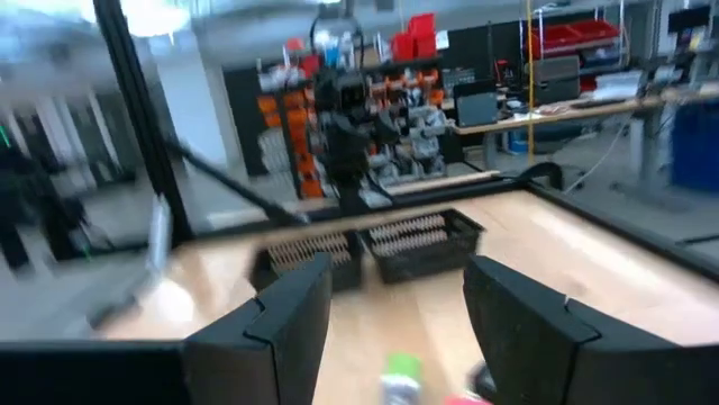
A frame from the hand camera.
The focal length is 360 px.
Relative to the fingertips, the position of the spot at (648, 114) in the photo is higher.
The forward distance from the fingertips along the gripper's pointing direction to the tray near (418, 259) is 0.307 metres.
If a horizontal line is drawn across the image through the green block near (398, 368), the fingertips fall above it.
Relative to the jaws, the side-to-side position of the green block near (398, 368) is 0.018 metres right.
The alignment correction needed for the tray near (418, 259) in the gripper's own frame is 0.060 metres right and 0.169 metres down.
